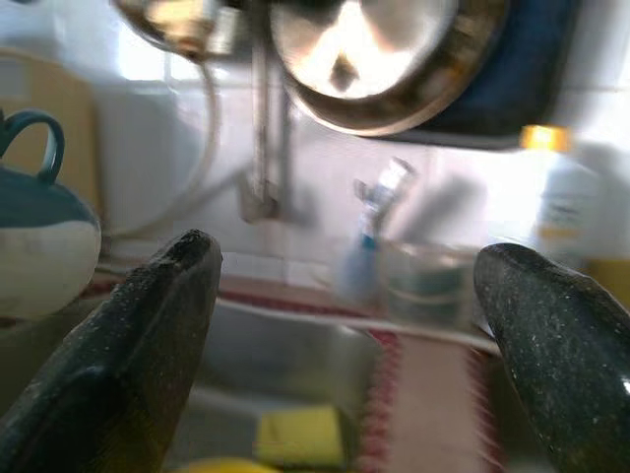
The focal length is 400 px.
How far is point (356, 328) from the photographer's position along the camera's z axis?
457mm

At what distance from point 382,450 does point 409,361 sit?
126 mm

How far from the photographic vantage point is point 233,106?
1.821 feet

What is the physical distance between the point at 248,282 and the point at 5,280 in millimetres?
394

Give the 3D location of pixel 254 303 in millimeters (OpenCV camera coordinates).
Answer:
(-77, 91, 508)

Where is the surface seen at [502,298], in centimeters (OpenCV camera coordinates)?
(4.2, 1.5, 8.9)

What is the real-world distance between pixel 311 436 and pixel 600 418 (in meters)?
0.442

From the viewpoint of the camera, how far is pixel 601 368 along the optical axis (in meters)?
0.060

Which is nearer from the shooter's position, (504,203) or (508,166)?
(504,203)

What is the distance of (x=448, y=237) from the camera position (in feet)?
1.678

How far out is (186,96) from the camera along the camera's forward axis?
57.3 cm

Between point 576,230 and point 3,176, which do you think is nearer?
point 3,176

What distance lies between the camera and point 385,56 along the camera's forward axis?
16.23 inches

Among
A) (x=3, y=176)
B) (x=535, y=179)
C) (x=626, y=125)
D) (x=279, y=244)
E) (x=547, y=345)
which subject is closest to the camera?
(x=547, y=345)

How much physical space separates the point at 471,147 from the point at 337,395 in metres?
0.342

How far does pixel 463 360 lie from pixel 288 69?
0.377 meters

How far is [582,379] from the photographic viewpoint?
0.210 ft

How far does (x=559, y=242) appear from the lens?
1.300ft

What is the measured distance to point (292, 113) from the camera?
53.5 centimetres

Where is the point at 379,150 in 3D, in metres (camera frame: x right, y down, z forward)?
(0.084, -0.106, 0.515)

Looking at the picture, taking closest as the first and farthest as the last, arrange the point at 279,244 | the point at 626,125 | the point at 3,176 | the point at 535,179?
the point at 3,176
the point at 535,179
the point at 626,125
the point at 279,244

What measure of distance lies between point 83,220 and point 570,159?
0.426 meters

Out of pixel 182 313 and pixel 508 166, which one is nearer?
pixel 182 313
